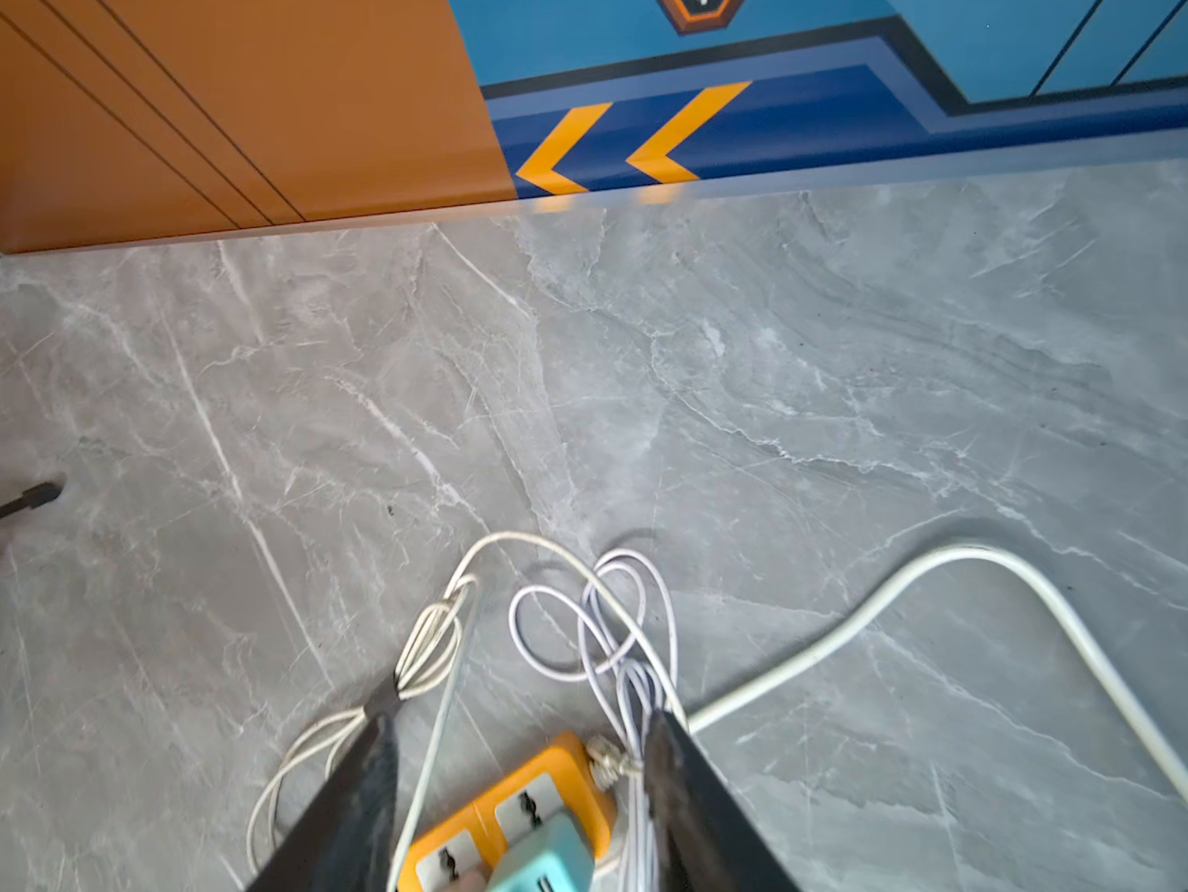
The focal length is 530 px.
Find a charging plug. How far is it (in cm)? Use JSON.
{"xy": [546, 870], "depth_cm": 21.8}
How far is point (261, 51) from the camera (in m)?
0.335
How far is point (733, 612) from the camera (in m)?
0.292
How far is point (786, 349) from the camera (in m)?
0.324
